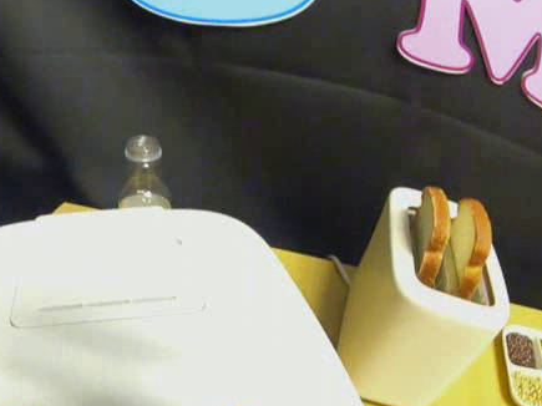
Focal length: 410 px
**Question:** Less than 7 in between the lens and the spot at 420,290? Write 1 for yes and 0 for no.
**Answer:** 0

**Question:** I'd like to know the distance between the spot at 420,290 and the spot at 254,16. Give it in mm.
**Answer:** Roughly 394 mm.

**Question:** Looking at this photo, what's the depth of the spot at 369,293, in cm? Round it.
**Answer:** About 39 cm.

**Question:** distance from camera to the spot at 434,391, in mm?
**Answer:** 336 mm from the camera.

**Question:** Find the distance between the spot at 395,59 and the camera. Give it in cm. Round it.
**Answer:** Maybe 48 cm.

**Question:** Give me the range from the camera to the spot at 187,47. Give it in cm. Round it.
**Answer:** Roughly 48 cm from the viewpoint.

